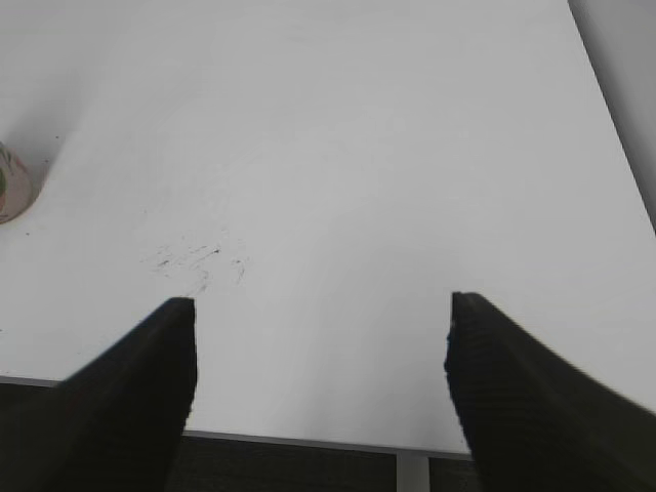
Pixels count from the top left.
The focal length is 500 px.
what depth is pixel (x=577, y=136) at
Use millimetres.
~494 millimetres
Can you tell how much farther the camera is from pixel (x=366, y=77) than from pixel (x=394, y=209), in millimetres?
~106 millimetres
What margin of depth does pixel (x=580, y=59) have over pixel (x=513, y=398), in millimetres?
~479 millimetres
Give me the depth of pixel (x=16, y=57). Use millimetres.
~564 millimetres
